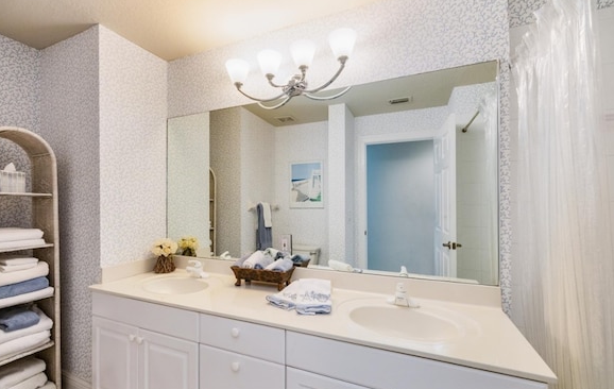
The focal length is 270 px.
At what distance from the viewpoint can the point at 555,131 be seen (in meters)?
1.04

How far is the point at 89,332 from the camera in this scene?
161 cm

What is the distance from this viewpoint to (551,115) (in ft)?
3.45

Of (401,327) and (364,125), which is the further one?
(364,125)

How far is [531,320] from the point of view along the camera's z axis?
1.20 meters

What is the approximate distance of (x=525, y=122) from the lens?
1206 mm

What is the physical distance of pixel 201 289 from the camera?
163cm

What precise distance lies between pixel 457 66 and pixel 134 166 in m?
2.00

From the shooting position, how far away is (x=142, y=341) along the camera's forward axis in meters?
1.39

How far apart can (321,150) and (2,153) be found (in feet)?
6.78

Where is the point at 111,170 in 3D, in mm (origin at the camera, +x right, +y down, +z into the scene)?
(-1223, -148, 1633)

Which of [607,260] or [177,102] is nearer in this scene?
[607,260]

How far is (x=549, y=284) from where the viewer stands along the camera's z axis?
109 cm

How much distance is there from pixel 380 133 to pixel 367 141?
9 centimetres

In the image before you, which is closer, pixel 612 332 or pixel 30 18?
pixel 612 332

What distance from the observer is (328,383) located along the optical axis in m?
1.01

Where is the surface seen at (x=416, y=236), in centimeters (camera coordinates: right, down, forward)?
(60, 23, 152)

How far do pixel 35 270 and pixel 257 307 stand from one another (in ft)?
4.45

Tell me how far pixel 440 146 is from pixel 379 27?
718 millimetres

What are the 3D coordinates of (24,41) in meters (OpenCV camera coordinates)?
(-1.91, -1.03, 1.75)

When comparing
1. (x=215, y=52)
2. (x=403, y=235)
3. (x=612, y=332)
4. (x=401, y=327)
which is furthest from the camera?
(x=215, y=52)

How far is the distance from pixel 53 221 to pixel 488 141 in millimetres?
2453

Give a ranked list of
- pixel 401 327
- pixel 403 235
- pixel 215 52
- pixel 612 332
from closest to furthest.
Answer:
pixel 612 332, pixel 401 327, pixel 403 235, pixel 215 52
